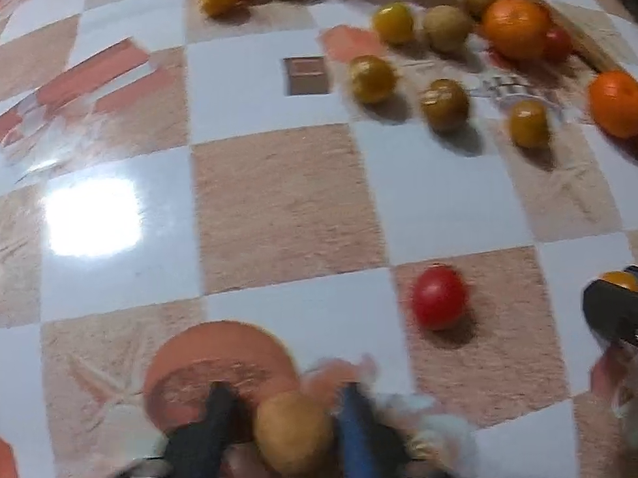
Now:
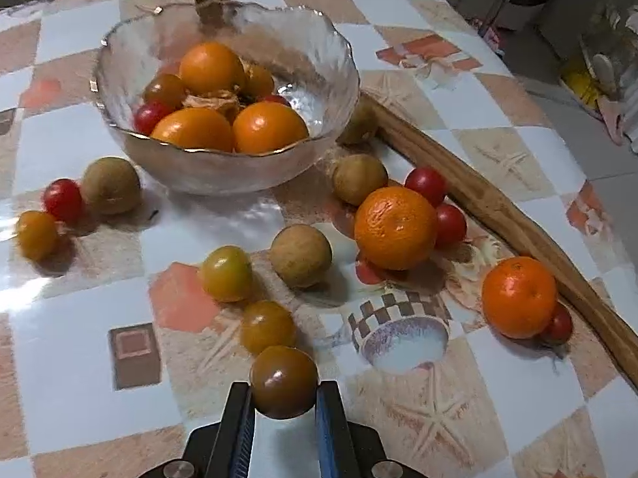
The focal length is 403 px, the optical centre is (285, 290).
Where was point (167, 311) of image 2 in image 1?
[335, 50]
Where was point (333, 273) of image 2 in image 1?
[468, 53]
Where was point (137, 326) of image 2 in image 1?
[309, 57]
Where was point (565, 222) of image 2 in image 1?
out of view
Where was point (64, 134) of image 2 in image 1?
out of view
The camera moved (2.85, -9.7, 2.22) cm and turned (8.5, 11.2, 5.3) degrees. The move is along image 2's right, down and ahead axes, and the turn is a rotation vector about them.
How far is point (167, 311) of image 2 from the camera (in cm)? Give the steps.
In image 1: (335, 50)
Lens distortion: too large to triangulate
Depth ≈ 16.0 cm
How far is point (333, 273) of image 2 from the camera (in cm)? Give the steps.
In image 1: (468, 53)
Lens distortion: too large to triangulate
Depth ≈ 17.9 cm
